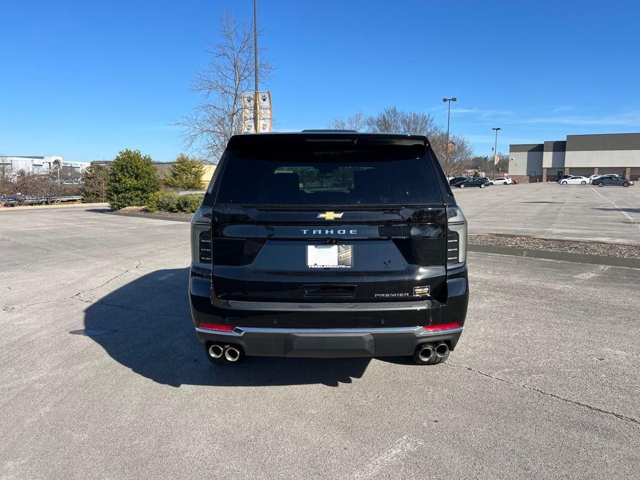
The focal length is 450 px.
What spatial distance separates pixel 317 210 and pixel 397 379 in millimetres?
1653

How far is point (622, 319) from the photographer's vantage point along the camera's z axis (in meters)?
5.01

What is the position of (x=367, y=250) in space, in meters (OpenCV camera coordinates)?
(0.32, 0.07, 2.96)

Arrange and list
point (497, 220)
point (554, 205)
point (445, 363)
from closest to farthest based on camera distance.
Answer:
point (445, 363) < point (497, 220) < point (554, 205)

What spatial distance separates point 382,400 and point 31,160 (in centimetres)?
5344

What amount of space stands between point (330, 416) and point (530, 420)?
135 centimetres

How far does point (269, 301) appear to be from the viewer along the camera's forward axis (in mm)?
3004

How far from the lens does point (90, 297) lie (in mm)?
6289

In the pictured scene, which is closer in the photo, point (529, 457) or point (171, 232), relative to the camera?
point (529, 457)

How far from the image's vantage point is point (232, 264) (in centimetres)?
302

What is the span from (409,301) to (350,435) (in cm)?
95

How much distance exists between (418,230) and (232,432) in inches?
71.6

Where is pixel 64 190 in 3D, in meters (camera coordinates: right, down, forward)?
(-17.35, -3.33, 30.17)

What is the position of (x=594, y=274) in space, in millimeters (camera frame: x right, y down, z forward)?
(4469, 554, 7242)

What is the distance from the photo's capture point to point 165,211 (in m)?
20.2

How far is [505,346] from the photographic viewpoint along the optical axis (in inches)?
169

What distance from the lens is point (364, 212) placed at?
294 cm

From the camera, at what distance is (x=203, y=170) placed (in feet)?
143

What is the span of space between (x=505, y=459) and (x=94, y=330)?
14.0 ft

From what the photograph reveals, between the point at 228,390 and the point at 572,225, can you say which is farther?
the point at 572,225

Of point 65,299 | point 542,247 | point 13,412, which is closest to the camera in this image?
point 13,412

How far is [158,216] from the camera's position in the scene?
1872 centimetres

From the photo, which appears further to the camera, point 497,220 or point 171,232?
point 497,220
